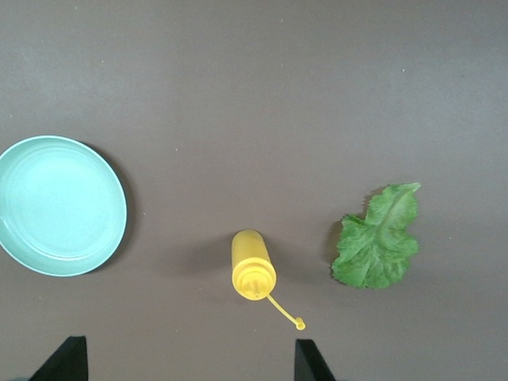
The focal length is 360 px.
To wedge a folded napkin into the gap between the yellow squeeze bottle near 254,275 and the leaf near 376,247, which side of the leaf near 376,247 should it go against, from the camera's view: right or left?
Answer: left
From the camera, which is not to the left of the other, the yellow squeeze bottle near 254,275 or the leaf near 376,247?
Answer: the leaf
